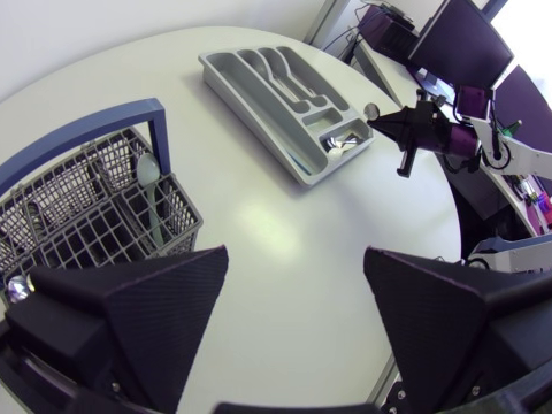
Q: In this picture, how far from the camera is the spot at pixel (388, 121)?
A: 39.4 cm, roughly.
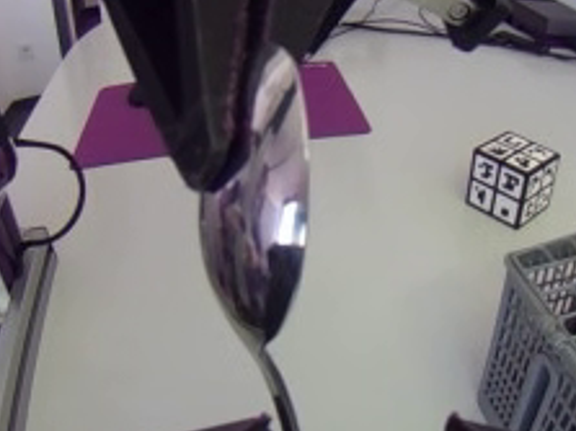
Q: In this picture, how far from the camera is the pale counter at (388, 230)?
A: 51.3 cm, roughly.
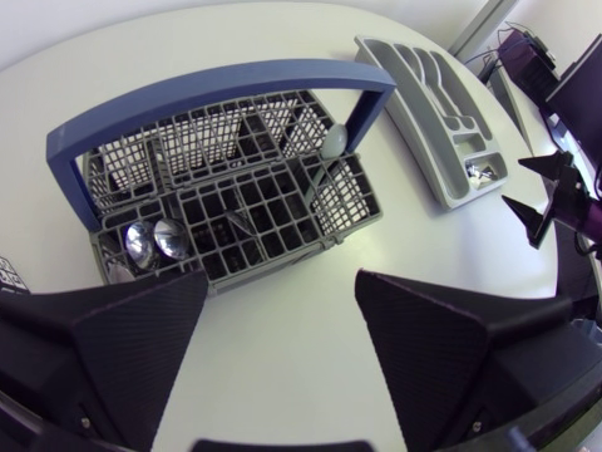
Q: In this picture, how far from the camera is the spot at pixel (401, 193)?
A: 40.9 cm, roughly.
